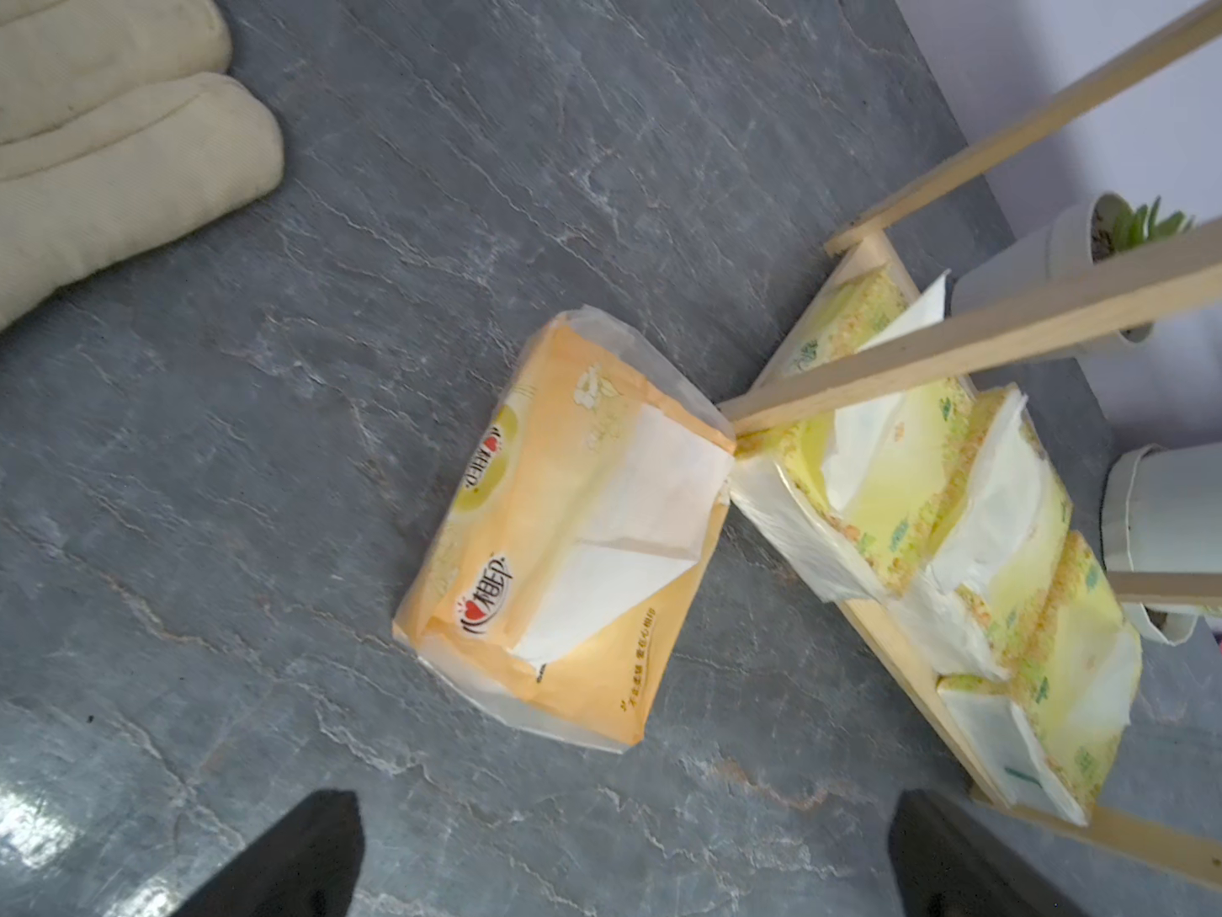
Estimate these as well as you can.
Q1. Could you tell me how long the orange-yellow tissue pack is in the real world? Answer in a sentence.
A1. Measured along its longest side, the orange-yellow tissue pack is about 14.7 cm.

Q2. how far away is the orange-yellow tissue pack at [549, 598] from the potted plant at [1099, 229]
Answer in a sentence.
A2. The Euclidean distance from the potted plant at [1099, 229] to the orange-yellow tissue pack at [549, 598] measures 41.2 cm.

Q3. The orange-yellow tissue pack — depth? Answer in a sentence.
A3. The depth of the orange-yellow tissue pack is 21.0 cm.

